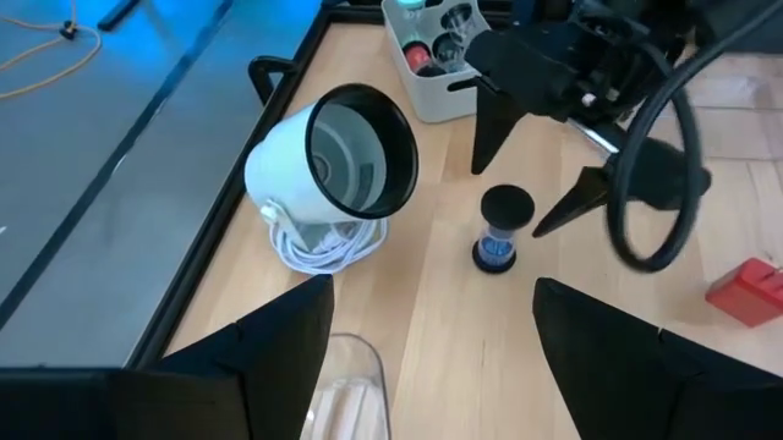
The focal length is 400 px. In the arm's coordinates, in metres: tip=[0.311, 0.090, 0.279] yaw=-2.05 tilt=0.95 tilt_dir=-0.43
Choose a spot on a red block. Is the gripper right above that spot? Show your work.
Red block: at (746, 293)
Where the gripper would land: (432, 429)
Gap right in the image ≈ 0.280 m
Gap up in the image ≈ 0.096 m
Image right, in the arm's axes = (cos(yaw), sin(yaw)) = (cos(-2.05), sin(-2.05)) = (-0.461, -0.887)
Image up, in the arm's axes = (-sin(yaw), cos(yaw)) = (0.887, -0.461)
Move = gap right × image right + gap up × image up = 0.280 × (-0.461, -0.887) + 0.096 × (0.887, -0.461) = (-0.044, -0.293) m
Target = tip + move = (0.311, 0.090) + (-0.044, -0.293) = (0.267, -0.203) m
Length of the move = √((-0.044)² + (-0.293)²) = 0.296 m
Lined up (within 0.02 m)? 0.296 ≥ 0.02, so no
